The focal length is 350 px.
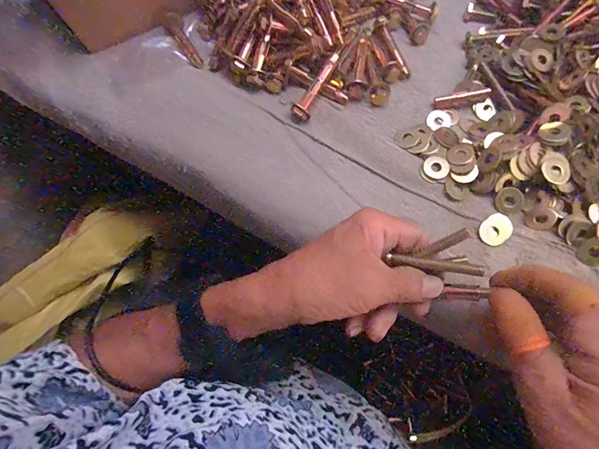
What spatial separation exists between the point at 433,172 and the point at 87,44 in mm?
334

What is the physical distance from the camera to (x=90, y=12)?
0.33 meters

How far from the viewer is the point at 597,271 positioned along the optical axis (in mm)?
231

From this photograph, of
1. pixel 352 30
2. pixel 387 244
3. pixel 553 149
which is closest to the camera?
pixel 387 244

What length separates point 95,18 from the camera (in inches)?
13.04

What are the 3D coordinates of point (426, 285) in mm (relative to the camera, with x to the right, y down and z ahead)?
(81, 38, 210)

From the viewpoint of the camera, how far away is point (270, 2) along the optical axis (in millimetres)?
294

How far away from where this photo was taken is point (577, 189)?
237 mm

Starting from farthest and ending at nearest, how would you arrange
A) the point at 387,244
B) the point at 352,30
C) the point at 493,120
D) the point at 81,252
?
the point at 81,252 > the point at 352,30 > the point at 493,120 > the point at 387,244

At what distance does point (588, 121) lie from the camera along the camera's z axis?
24.0cm

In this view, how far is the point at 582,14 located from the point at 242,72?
0.29 m

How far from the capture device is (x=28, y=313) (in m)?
0.48

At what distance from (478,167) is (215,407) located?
0.26 meters

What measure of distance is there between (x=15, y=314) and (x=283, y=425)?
0.41m

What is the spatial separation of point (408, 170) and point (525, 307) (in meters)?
0.14

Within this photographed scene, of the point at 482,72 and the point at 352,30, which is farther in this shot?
the point at 352,30

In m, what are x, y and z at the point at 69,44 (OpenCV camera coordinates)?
(-0.205, -0.163, 0.341)

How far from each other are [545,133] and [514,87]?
0.197 feet

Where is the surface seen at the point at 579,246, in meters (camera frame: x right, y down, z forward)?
(0.211, 0.017, 0.238)

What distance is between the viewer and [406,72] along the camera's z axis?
31.4cm

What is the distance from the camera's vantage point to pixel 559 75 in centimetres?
26.0

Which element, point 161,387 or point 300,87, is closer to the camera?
point 161,387

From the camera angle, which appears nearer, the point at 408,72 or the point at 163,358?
the point at 163,358
